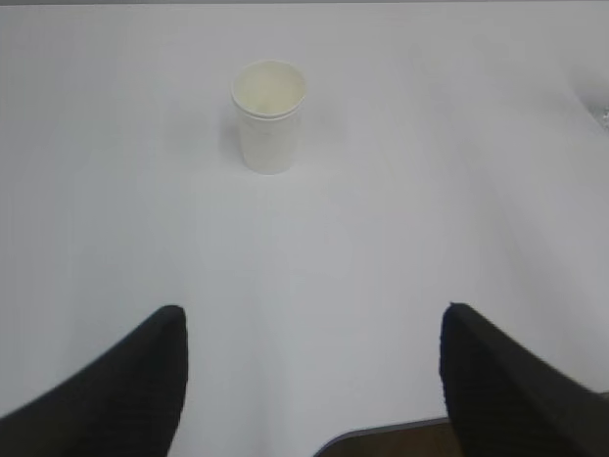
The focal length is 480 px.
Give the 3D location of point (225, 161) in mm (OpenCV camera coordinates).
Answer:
(-79, -67, 479)

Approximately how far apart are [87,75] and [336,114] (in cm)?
28.3

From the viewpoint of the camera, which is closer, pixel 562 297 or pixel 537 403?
pixel 537 403

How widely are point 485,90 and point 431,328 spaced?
32.9cm

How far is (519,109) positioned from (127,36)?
0.48 m

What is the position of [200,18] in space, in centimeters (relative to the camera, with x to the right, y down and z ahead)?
(-13.6, -27.5, 62.5)

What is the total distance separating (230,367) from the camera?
0.36 meters

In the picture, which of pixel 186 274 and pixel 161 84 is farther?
pixel 161 84

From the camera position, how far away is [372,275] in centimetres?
41.1

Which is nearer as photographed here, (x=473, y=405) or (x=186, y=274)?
(x=473, y=405)

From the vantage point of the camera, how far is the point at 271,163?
0.46 metres

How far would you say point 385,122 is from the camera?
1.736ft

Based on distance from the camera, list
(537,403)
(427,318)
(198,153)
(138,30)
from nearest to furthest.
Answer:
(537,403) → (427,318) → (198,153) → (138,30)

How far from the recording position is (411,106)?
1.801ft

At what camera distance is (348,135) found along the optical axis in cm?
51.3

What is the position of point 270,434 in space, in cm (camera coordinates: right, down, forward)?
(-2.3, 13.9, 33.1)

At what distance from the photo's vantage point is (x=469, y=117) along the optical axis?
54.2cm

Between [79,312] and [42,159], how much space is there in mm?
176

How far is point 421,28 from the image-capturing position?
2.121 ft

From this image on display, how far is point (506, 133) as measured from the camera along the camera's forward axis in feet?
1.74

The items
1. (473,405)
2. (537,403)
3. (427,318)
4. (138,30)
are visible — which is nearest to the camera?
(537,403)

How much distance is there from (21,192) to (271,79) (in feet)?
0.82

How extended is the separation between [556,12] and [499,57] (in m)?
0.16
